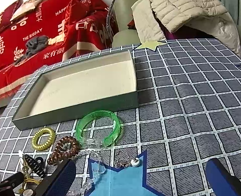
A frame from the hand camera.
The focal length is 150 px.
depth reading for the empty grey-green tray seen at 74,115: 28.2 centimeters.
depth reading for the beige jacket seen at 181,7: 58.0 centimeters.
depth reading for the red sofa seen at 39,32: 149.2 centimeters.
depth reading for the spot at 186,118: 22.8 centimeters.
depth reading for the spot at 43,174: 20.3 centimeters.
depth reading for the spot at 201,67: 34.1 centimeters.
